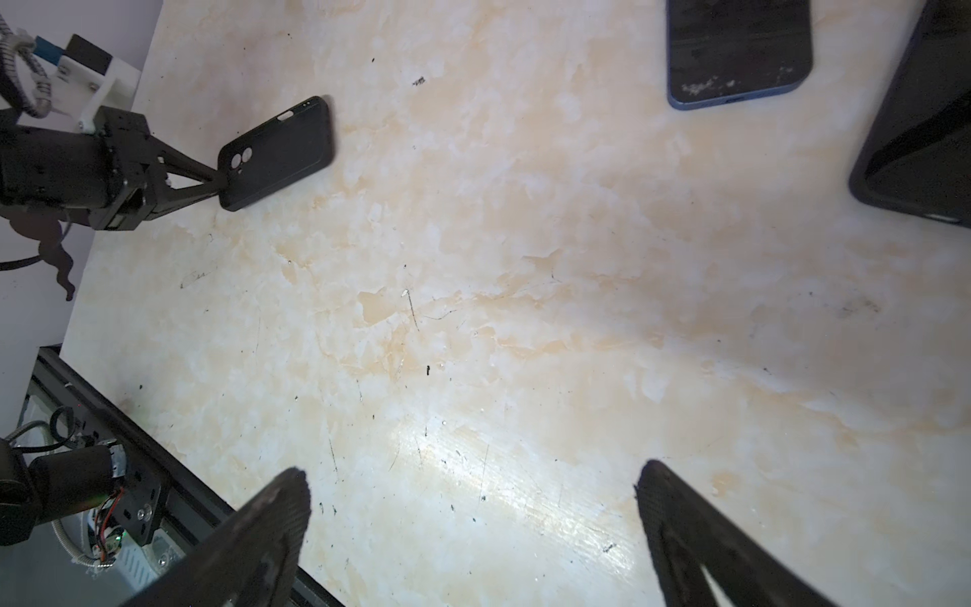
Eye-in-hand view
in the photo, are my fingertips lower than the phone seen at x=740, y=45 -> Yes.
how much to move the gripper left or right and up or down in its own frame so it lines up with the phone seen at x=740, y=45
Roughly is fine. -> Move 16 cm to the right and 12 cm up.
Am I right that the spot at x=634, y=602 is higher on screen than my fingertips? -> No.
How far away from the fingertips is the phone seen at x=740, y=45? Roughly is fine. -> Around 27 cm to the phone seen at x=740, y=45.
